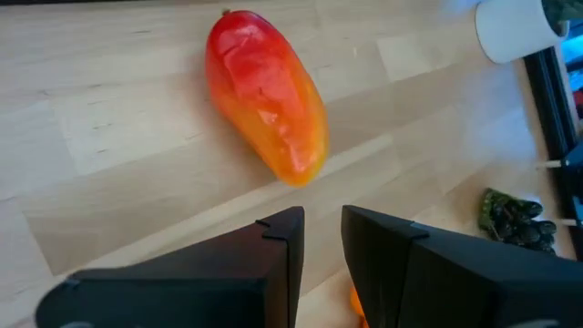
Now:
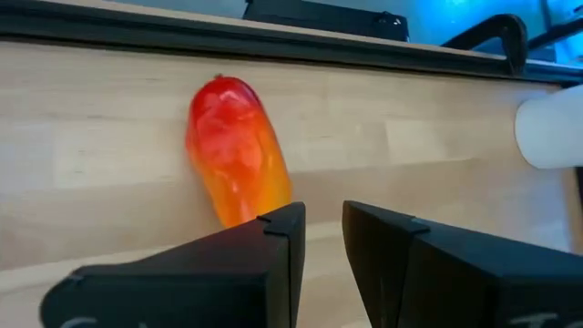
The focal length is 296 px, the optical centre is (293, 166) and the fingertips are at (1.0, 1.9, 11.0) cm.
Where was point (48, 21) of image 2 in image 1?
out of view
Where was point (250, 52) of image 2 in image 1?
out of view
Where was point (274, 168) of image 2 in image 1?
[311, 100]
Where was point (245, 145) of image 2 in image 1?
[281, 79]
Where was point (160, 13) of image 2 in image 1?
out of view
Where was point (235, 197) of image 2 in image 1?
[282, 137]
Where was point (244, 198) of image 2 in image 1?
[291, 136]
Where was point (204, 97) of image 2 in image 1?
[219, 37]
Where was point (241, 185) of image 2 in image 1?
[287, 123]
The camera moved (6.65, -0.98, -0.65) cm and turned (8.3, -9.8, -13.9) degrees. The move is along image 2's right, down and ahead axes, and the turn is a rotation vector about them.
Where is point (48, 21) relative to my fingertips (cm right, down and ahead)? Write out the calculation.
Same point in image 1: out of view, so can't triangulate
Estimated depth ≈ 18.9 cm
Right of the camera ≈ -15.9 cm
Down from the camera ≈ -9.4 cm
Offset = (right, down, depth) - fingertips = (-15.9, -9.4, 18.9) - (1.0, 1.9, 11.0) = (-16.9, -11.3, 7.9) cm
Between the fingers? no
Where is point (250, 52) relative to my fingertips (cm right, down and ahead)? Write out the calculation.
Same point in image 1: out of view, so can't triangulate
Estimated depth ≈ 24.1 cm
Right of the camera = (x - centre x) * depth / focal length = (250 - 293) * 24.1 / 296 = -3.5 cm
Down from the camera = (y - centre y) * depth / focal length = (52 - 166) * 24.1 / 296 = -9.3 cm
Offset = (right, down, depth) - fingertips = (-3.5, -9.3, 24.1) - (1.0, 1.9, 11.0) = (-4.5, -11.2, 13.1) cm
Between the fingers? no
